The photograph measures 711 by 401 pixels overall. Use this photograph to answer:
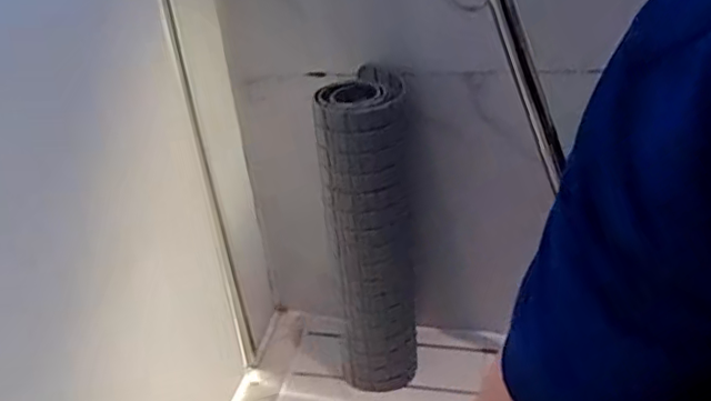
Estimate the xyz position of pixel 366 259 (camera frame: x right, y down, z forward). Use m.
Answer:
(0.012, 0.064, 0.721)

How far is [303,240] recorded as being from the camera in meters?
0.939

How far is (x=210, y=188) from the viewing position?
83.0 cm

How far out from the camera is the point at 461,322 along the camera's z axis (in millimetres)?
860

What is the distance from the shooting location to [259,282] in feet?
3.041

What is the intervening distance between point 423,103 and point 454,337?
0.339 m

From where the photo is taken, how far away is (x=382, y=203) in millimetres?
688

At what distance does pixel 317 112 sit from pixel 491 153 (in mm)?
212

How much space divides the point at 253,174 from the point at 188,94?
6.03 inches

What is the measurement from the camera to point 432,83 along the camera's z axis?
674 mm

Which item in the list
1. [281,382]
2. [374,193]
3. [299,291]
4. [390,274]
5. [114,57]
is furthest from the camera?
[299,291]

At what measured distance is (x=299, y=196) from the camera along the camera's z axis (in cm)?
89.9

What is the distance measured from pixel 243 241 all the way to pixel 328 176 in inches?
10.67

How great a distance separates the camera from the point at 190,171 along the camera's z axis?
797 mm

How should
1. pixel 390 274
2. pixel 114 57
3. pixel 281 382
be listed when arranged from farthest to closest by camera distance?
pixel 281 382, pixel 390 274, pixel 114 57

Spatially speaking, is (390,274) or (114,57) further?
(390,274)

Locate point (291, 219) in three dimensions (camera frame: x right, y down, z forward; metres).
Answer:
(-0.089, 0.026, 0.914)

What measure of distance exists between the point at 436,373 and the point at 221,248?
0.326 m

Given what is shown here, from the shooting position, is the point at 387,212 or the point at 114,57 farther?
the point at 387,212

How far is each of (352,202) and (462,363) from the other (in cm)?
30.5

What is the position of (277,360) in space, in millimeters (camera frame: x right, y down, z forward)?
(-101, 206, 850)

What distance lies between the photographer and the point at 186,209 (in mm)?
833
